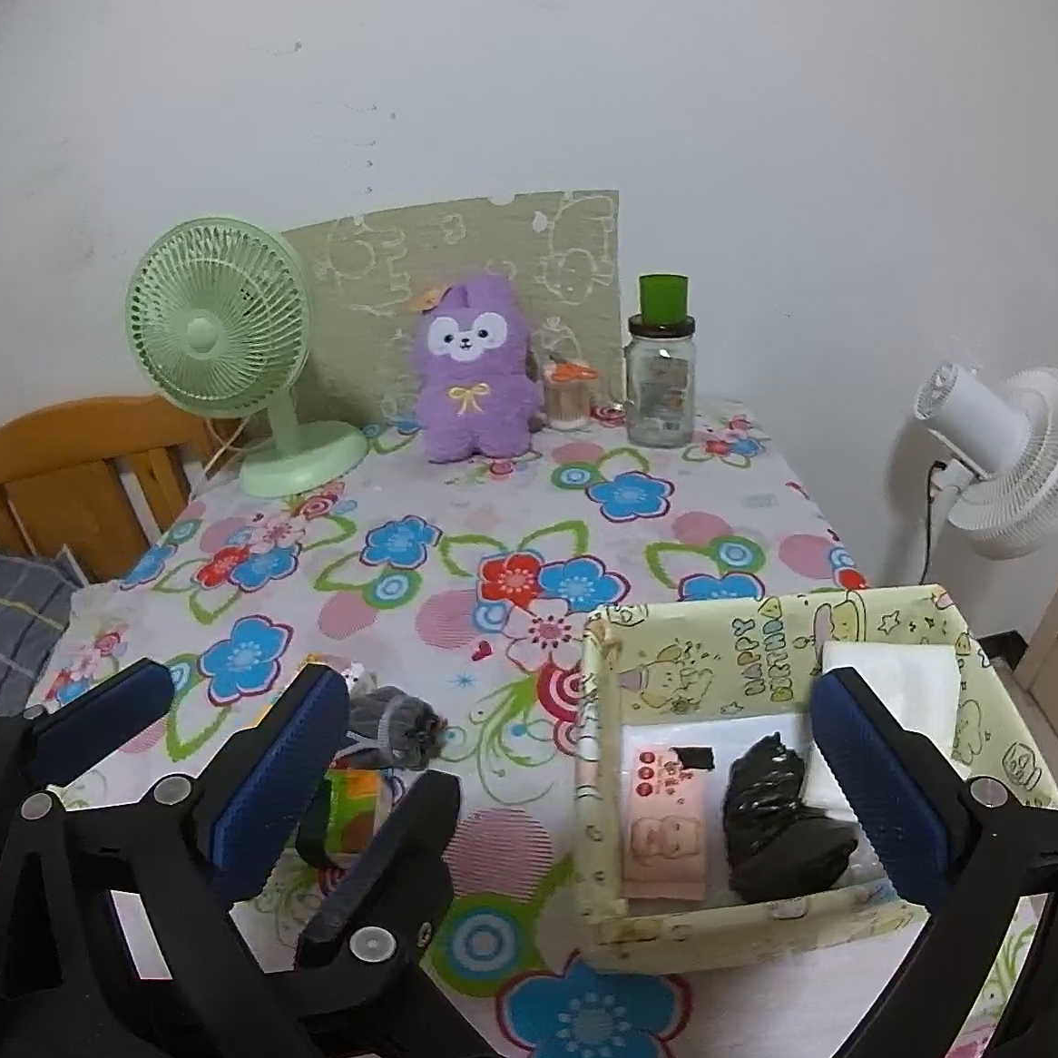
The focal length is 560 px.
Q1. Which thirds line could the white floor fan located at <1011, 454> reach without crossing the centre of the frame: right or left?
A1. right

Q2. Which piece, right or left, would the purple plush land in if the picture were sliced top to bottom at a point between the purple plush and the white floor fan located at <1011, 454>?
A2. left

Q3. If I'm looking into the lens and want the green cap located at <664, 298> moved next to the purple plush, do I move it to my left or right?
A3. right

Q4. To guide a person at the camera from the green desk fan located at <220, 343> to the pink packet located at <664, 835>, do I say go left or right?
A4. right

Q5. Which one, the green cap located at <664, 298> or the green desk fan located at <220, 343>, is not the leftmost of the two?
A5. the green cap

